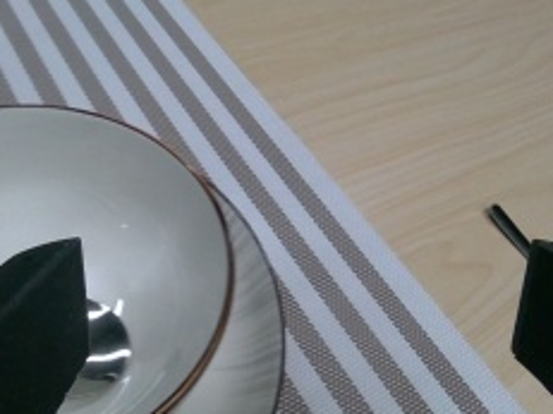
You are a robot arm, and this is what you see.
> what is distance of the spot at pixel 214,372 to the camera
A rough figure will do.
About 8in
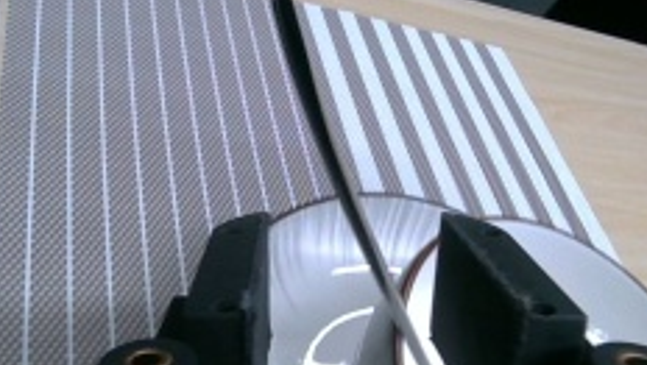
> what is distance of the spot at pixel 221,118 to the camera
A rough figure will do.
About 11in
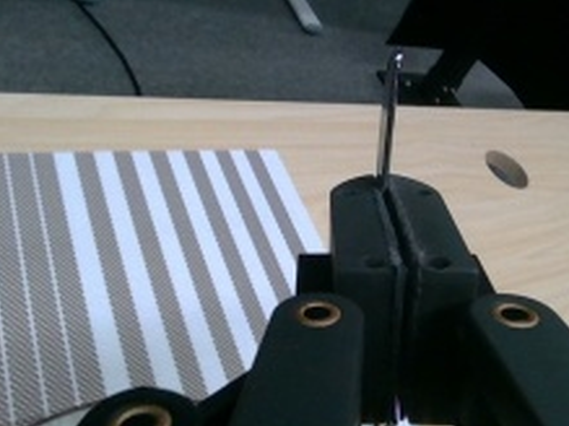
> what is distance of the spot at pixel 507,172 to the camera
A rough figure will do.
About 21in
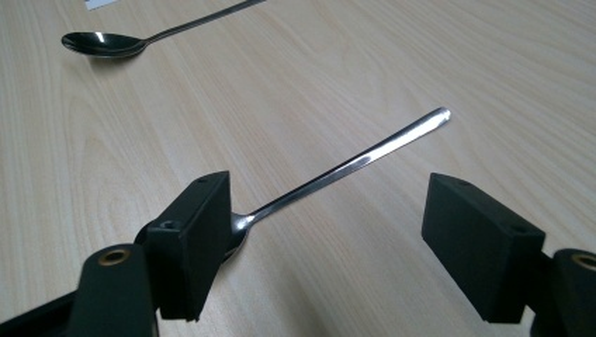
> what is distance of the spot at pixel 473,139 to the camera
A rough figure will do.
About 7in
